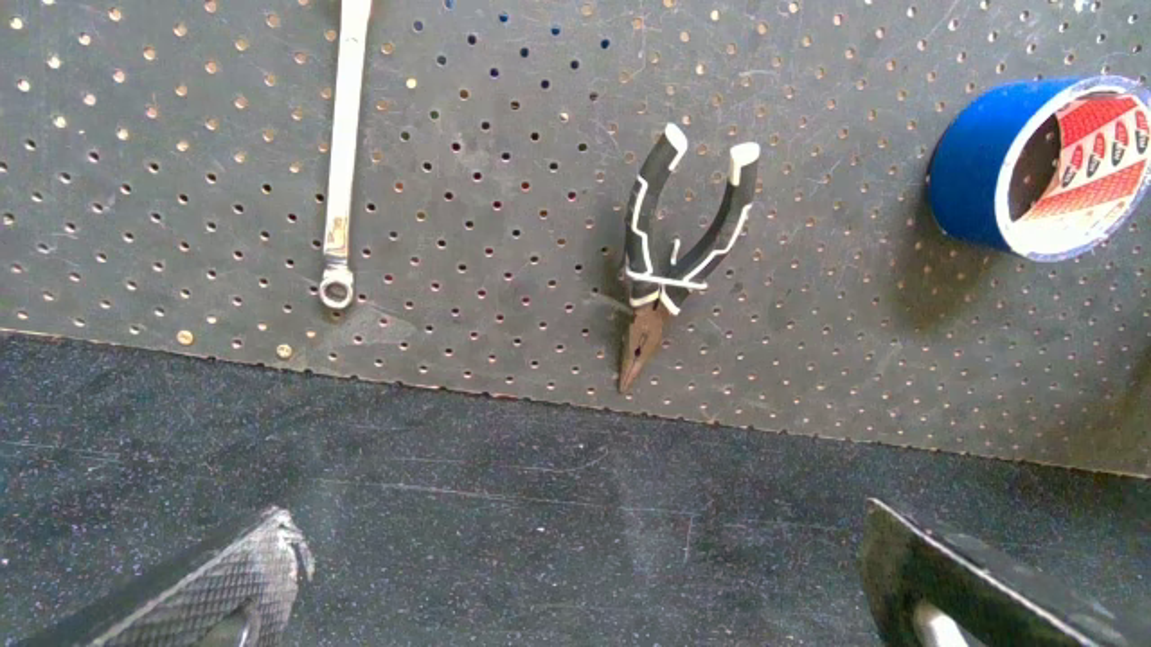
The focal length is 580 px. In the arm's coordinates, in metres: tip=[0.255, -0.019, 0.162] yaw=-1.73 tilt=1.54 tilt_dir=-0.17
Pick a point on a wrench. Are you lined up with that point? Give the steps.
Wrench: at (337, 293)
Where the gripper would land, going straight down: below the image
Offset right in the image ≈ -0.122 m
Offset up in the image ≈ 0.222 m
Image right, in the arm's axes = (cos(yaw), sin(yaw)) = (cos(-1.73), sin(-1.73)) = (-0.159, -0.987)
Image up, in the arm's axes = (-sin(yaw), cos(yaw)) = (0.987, -0.159)
Move = offset right × image right + offset up × image up = -0.122 × (-0.159, -0.987) + 0.222 × (0.987, -0.159) = (0.239, 0.085) m
Goal = tip + move = (0.255, -0.019) + (0.239, 0.085) = (0.494, 0.066) m
Distance to move = √(0.239² + 0.085²) = 0.254 m
Lined up (within 0.02 m)? 0.254 ≥ 0.02, so no
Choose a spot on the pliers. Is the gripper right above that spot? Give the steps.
Pliers: at (666, 284)
Where the gripper would land, going straight down: below the image
Offset right in the image ≈ 0.056 m
Offset up in the image ≈ 0.233 m
Image right, in the arm's axes = (cos(yaw), sin(yaw)) = (cos(-1.73), sin(-1.73)) = (-0.159, -0.987)
Image up, in the arm's axes = (-sin(yaw), cos(yaw)) = (0.987, -0.159)
Move = offset right × image right + offset up × image up = 0.056 × (-0.159, -0.987) + 0.233 × (0.987, -0.159) = (0.221, -0.092) m
Goal = tip + move = (0.255, -0.019) + (0.221, -0.092) = (0.476, -0.111) m
Distance to move = √(0.221² + (-0.092)²) = 0.239 m
Lined up (within 0.02 m)? 0.239 ≥ 0.02, so no
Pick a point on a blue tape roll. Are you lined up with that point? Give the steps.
Blue tape roll: at (990, 133)
Where the gripper would land, going straight down: below the image
Offset right in the image ≈ 0.198 m
Offset up in the image ≈ 0.267 m
Image right, in the arm's axes = (cos(yaw), sin(yaw)) = (cos(-1.73), sin(-1.73)) = (-0.159, -0.987)
Image up, in the arm's axes = (-sin(yaw), cos(yaw)) = (0.987, -0.159)
Move = offset right × image right + offset up × image up = 0.198 × (-0.159, -0.987) + 0.267 × (0.987, -0.159) = (0.232, -0.238) m
Goal = tip + move = (0.255, -0.019) + (0.232, -0.238) = (0.487, -0.257) m
Distance to move = √(0.232² + (-0.238)²) = 0.332 m
Lined up (within 0.02 m)? 0.332 ≥ 0.02, so no
